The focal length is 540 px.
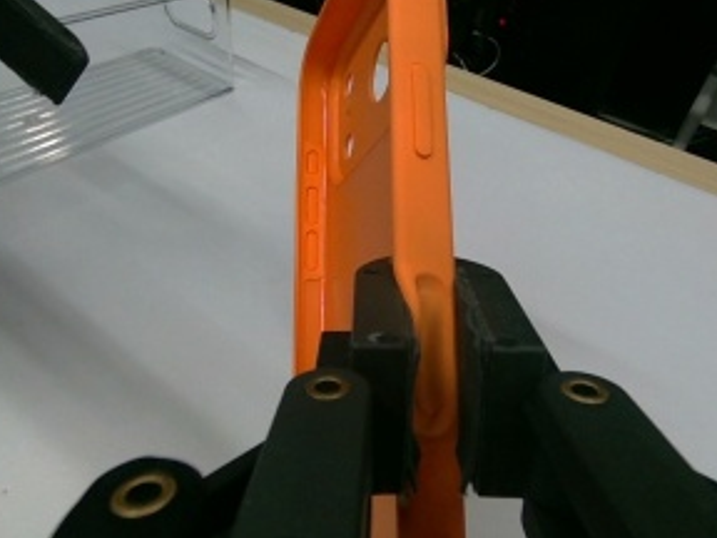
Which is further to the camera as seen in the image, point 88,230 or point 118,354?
point 88,230

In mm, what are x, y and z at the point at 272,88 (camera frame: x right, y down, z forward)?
(-63, -133, 399)

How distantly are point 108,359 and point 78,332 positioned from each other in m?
0.021

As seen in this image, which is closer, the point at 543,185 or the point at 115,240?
the point at 115,240

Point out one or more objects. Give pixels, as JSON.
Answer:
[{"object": "orange phone case", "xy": [379, 175]}]

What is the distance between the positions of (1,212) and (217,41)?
18.2 cm

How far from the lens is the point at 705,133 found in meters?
1.433

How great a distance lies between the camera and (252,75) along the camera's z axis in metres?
0.412

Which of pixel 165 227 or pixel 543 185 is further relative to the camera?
pixel 543 185

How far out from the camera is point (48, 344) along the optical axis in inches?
8.67

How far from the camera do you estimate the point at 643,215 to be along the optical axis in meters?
0.318

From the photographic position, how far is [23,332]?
0.735 feet

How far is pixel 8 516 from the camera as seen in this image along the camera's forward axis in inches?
6.77

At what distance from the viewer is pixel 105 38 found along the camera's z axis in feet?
1.120

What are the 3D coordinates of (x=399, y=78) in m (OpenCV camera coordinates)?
(0.007, -0.031, 0.087)

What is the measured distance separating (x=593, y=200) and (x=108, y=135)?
300mm

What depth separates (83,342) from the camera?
8.75 inches

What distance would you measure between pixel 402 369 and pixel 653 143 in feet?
1.463
